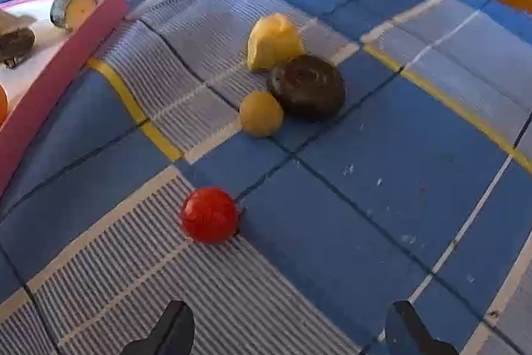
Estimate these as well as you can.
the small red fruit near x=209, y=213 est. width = 1.0 inches.
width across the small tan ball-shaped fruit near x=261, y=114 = 0.9 inches.
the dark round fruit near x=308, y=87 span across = 1.7 inches.
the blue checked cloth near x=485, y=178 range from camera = 7.6 inches.
